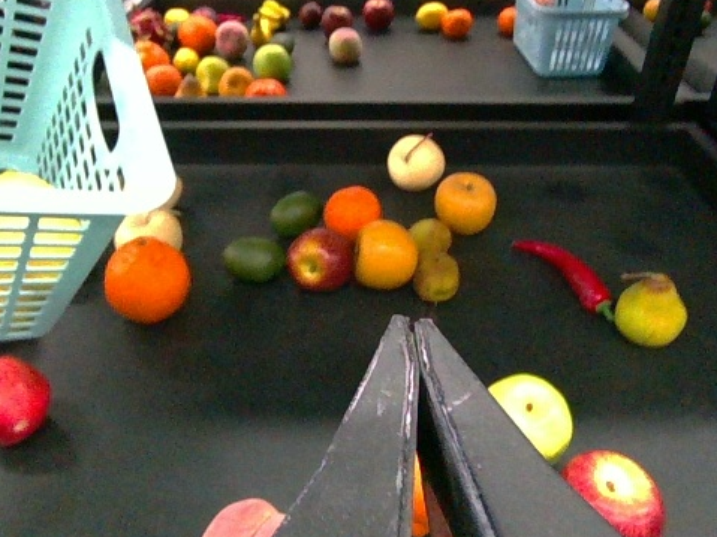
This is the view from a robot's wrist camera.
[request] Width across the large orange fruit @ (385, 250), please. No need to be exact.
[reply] Looks like 0.08 metres.
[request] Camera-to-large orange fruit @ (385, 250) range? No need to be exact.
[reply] Maybe 0.71 metres.
